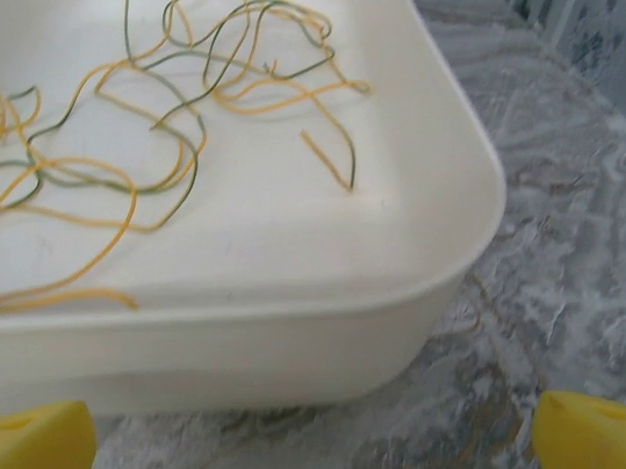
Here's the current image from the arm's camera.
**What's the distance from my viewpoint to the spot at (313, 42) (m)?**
0.333 m

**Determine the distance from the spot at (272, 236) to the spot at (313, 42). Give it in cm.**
19.0 cm

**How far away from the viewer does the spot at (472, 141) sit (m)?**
0.136 m

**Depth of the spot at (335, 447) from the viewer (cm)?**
14.9 cm

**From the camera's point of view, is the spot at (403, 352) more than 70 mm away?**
yes

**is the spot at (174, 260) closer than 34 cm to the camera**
yes

